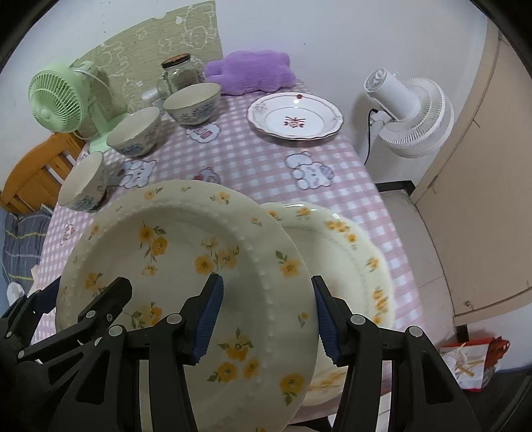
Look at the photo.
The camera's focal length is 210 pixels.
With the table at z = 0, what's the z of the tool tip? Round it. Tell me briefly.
The drop is 9 centimetres.

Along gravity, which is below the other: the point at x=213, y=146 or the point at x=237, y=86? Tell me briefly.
The point at x=213, y=146 is lower.

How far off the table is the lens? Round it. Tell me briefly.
The camera is at 23 centimetres.

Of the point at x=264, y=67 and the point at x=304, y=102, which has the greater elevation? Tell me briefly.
The point at x=264, y=67 is higher.

